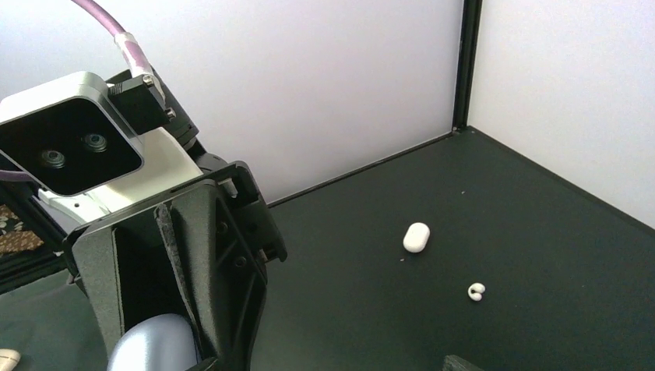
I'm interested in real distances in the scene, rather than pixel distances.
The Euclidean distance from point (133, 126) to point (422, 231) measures 56.2 centimeters.
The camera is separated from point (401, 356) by 48.5 centimeters.
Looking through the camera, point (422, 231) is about 63.1 centimeters away.
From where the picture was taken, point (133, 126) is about 14.6 centimeters away.
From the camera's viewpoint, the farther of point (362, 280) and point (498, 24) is point (498, 24).
